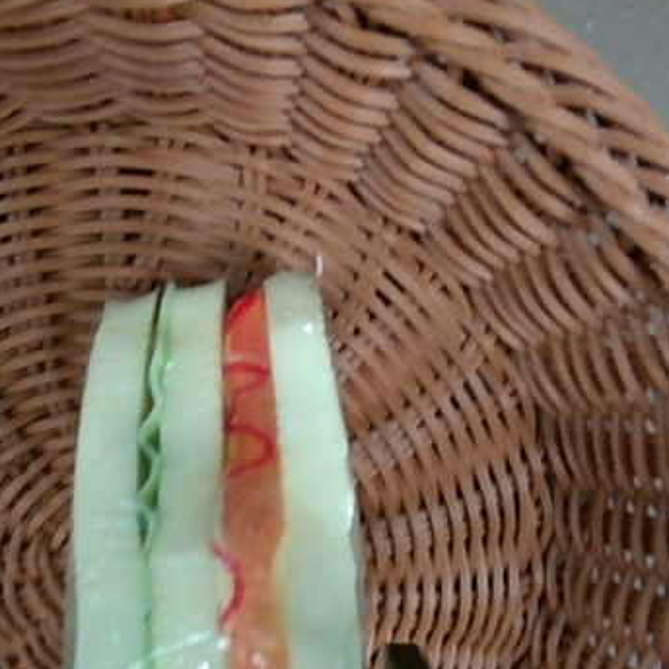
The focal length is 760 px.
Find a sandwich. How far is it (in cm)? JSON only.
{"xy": [216, 588], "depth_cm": 12.4}
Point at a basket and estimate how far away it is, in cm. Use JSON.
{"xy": [557, 335], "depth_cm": 16.4}
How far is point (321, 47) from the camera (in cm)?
13.4
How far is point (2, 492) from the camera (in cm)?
19.3
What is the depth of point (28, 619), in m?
0.204
